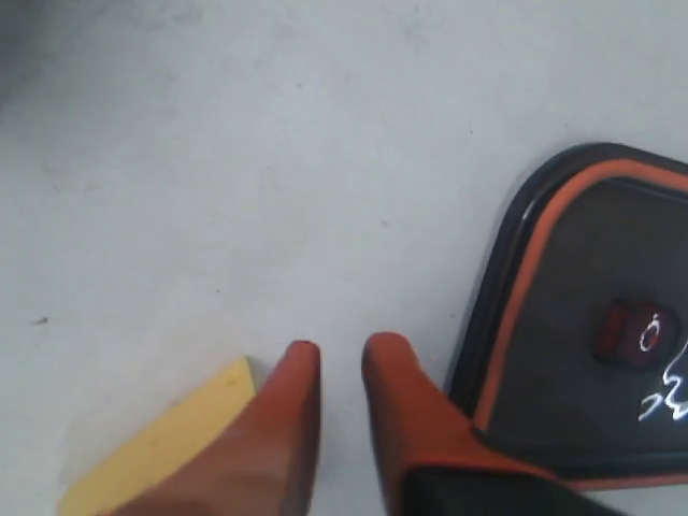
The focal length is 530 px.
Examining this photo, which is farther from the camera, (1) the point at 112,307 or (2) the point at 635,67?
(2) the point at 635,67

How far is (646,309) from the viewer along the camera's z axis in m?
0.229

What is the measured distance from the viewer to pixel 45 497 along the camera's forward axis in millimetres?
165

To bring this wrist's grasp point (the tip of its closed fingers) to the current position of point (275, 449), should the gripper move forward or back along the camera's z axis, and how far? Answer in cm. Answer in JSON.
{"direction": "back", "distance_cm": 4.5}

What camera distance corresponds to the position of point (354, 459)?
0.670ft

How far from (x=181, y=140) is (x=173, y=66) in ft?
0.065

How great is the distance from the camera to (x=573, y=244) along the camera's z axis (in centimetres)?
20.9

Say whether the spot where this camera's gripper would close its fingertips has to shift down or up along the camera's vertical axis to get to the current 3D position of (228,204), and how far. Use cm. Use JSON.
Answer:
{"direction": "up", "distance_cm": 4.3}

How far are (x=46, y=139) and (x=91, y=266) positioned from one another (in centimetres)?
3.6

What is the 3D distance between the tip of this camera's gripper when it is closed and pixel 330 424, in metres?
0.084

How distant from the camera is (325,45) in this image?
0.157 meters

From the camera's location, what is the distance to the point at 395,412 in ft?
0.279

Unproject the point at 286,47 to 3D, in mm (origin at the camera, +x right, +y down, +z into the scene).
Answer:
(-16, -54, 154)

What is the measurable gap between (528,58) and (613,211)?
7.3cm

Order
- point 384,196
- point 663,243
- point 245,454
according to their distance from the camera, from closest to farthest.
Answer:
point 245,454
point 384,196
point 663,243

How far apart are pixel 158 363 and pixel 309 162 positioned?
0.256 ft

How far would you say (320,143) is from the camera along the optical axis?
16.5cm

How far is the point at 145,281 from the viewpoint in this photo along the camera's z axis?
15.7 centimetres

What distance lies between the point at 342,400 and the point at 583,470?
12.8 centimetres

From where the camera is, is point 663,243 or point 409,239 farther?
point 663,243

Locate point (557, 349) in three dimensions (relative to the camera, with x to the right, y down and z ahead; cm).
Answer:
(9.0, 4.8, 22.2)

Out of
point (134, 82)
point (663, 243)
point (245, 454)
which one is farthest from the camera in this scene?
point (663, 243)

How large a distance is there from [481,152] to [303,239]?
0.070m

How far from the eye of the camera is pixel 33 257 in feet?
0.476

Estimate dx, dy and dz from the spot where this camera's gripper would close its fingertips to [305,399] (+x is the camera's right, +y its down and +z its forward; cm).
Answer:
(-0.8, -0.5, -2.9)

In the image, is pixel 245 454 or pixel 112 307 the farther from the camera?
pixel 112 307

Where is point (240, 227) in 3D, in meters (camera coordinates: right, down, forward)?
(-0.031, -0.002, 0.163)
